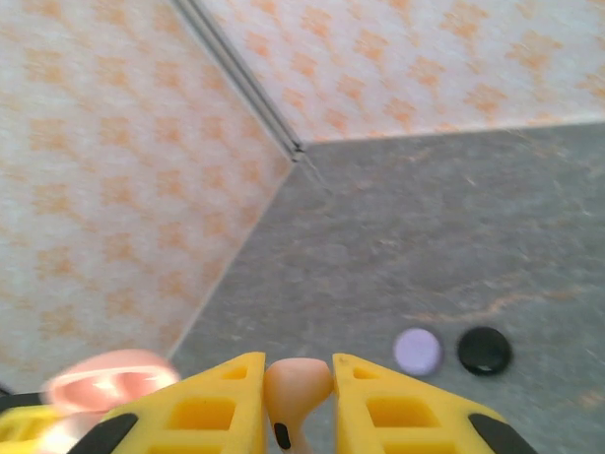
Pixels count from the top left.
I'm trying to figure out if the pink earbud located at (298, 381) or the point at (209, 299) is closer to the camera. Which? The pink earbud located at (298, 381).
